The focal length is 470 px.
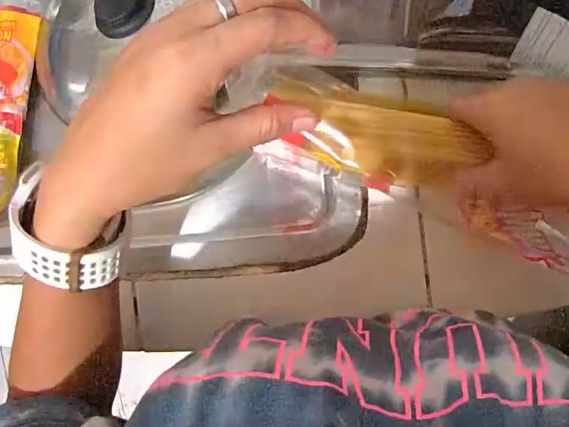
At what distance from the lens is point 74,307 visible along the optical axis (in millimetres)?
217

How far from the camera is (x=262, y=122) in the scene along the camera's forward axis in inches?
7.65

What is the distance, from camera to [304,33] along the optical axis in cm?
18.1

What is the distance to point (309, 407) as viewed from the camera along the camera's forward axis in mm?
172

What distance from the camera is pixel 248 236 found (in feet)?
1.036

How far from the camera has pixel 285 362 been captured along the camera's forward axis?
0.193 metres
